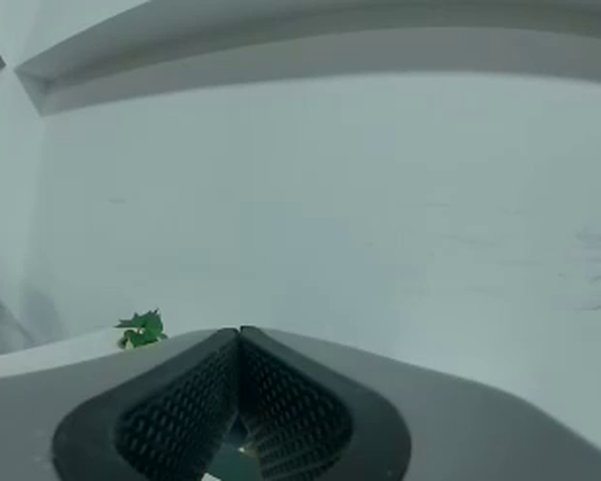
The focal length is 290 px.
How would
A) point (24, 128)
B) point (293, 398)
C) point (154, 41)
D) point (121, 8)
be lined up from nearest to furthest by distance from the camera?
point (293, 398), point (121, 8), point (154, 41), point (24, 128)

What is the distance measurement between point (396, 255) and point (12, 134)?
4.347 ft

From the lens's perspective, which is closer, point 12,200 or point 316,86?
point 316,86

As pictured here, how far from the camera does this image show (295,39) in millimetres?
518

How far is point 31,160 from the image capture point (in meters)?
0.816

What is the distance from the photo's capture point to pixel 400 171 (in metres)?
0.487

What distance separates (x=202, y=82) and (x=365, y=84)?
1.219 feet

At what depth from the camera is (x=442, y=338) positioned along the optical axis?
0.482 m

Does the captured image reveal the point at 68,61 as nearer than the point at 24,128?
Yes

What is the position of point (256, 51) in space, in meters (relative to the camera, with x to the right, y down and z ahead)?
(-0.082, -0.408, 0.542)

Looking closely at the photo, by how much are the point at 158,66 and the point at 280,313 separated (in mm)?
687

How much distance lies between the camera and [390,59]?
0.475 m

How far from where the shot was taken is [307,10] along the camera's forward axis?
498 millimetres

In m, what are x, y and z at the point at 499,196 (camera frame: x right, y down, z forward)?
(0.326, -0.058, 0.447)

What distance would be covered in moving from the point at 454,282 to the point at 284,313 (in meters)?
0.298

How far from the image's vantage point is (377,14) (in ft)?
1.545

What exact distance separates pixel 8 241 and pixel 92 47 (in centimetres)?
82.5

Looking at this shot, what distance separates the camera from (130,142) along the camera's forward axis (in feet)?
2.134

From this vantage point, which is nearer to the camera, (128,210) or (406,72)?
(406,72)

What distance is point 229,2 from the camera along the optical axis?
469 mm

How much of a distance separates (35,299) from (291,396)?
1219mm

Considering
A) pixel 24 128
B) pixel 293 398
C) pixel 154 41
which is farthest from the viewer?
pixel 24 128

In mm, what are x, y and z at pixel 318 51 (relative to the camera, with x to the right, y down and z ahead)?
(51, -370, 508)
